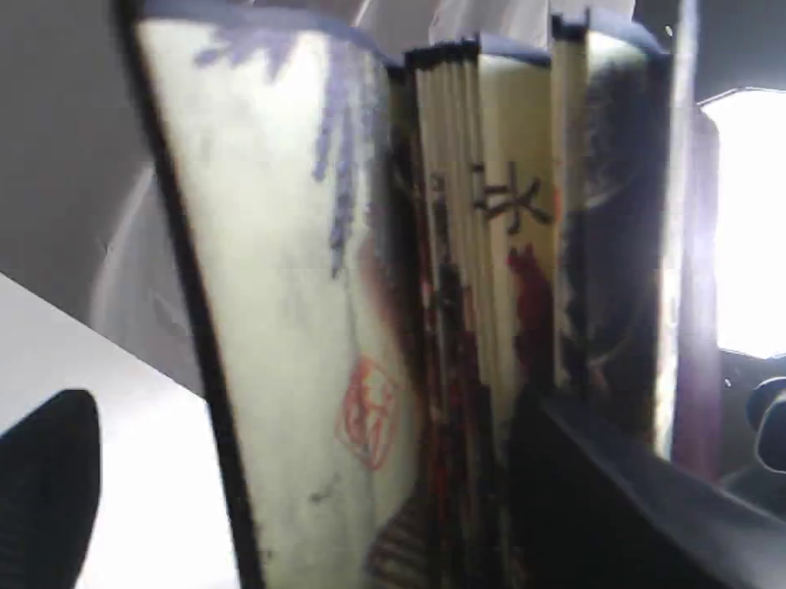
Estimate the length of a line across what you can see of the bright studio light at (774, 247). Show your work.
True size ≈ 77.6 cm
Endpoints: (774, 92), (774, 354)
Size in the image = 354 − 92 = 262 px
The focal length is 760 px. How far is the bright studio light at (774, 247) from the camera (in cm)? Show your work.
Distance from the camera = focal length × true size ÷ size in the image = 760 × 77.6 ÷ 262 = 225.1 cm
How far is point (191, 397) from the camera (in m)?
0.52
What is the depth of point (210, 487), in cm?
47.3
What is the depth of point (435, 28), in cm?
134.5
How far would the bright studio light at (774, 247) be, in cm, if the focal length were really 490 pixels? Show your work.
Distance from the camera = focal length × true size ÷ size in the image = 490 × 77.6 ÷ 262 = 145.1 cm
